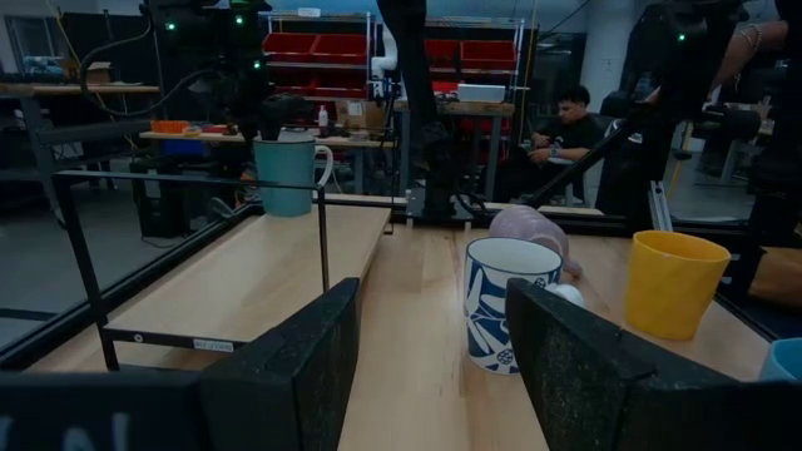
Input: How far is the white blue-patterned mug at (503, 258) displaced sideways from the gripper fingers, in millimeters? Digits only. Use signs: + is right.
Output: +77
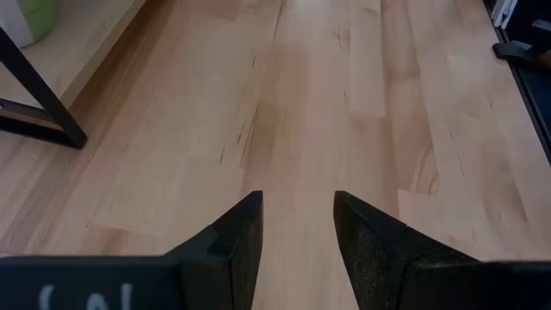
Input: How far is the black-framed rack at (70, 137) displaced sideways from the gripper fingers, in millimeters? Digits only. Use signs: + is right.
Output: -155
